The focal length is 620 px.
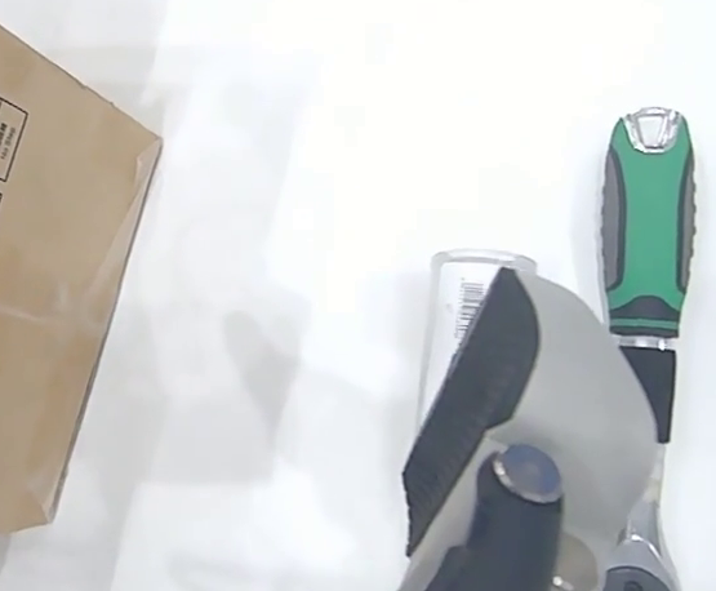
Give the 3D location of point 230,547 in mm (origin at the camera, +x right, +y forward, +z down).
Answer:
(-62, 303, 126)

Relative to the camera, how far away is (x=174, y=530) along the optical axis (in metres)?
0.31

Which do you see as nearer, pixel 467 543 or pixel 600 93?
pixel 467 543

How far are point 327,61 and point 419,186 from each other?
8.6 centimetres

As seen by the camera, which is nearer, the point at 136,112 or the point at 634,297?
the point at 634,297

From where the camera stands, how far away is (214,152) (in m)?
0.34

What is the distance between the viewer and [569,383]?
3.74 inches

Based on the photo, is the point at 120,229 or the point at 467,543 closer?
the point at 467,543

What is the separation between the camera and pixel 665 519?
258 mm

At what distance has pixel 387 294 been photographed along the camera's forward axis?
11.76 inches

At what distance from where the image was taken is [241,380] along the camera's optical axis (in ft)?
1.03

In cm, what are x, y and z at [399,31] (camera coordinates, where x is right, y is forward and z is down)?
(2.1, 31.5, -12.6)

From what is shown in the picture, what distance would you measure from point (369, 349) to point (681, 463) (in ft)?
0.40

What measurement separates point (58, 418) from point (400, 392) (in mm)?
181

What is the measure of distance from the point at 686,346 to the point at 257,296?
17.9 cm

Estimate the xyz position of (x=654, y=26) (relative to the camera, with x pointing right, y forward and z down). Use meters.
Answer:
(0.122, 0.283, -0.109)

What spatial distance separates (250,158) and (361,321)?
0.349ft

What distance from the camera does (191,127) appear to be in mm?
345

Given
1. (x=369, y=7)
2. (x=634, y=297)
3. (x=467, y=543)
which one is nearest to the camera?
(x=467, y=543)

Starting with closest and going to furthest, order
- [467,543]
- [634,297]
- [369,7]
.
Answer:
[467,543]
[634,297]
[369,7]

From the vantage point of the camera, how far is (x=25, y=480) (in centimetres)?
30.2

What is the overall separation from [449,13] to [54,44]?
0.860ft

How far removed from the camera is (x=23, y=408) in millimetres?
288
